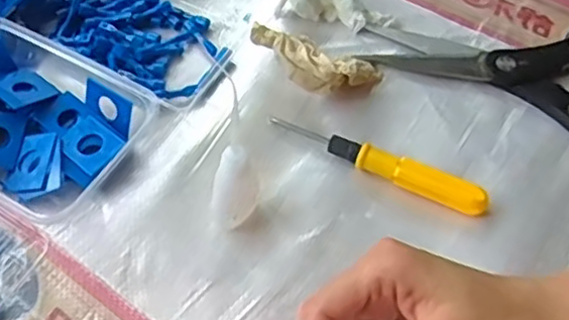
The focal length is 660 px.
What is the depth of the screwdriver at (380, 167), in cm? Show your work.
Edge pixels: (269, 119), (488, 206)
Actual span across the line of sight ≈ 15.1 cm
Apparent span = √((488 − 269)² + (206 − 119)²) = 236 px
Distance from the camera = focal length × actual span ÷ apparent span = 660 × 15.1 ÷ 236 = 42.2 cm
